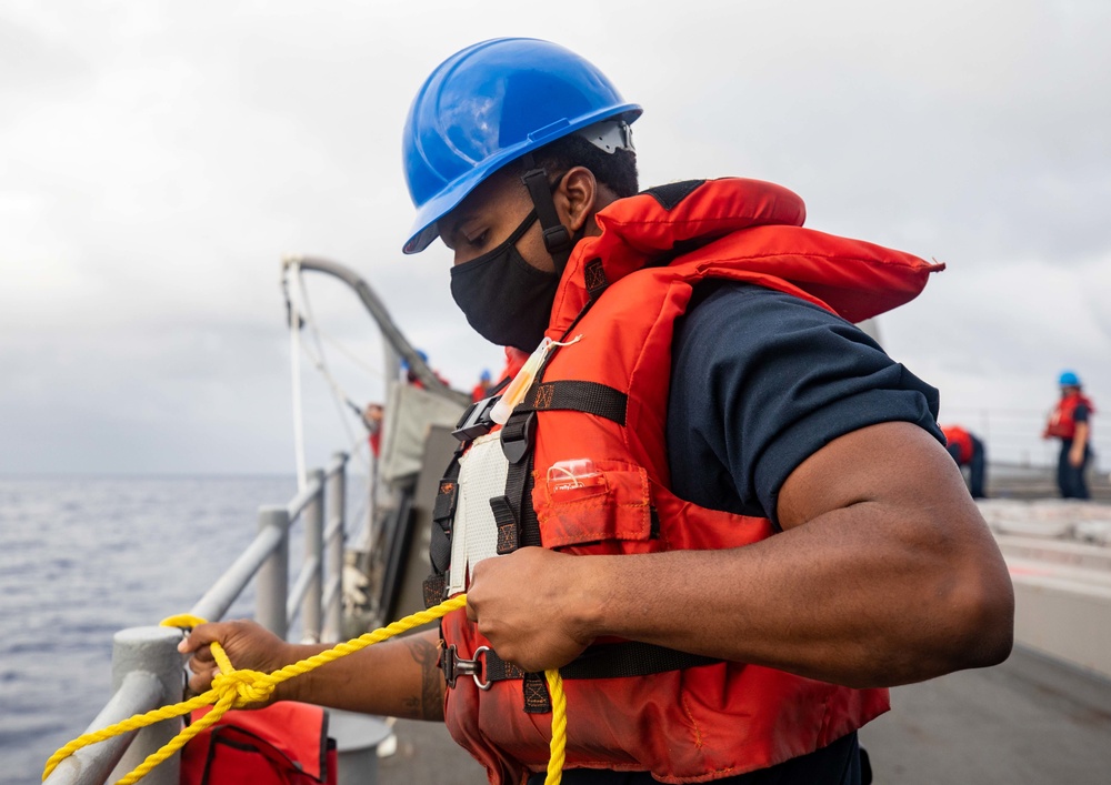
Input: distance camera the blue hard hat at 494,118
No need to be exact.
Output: 47 in
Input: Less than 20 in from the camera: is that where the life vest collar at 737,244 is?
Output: No
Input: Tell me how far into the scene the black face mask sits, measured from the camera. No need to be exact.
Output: 46 in
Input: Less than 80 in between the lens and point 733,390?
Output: Yes
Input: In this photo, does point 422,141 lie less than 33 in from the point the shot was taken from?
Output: No
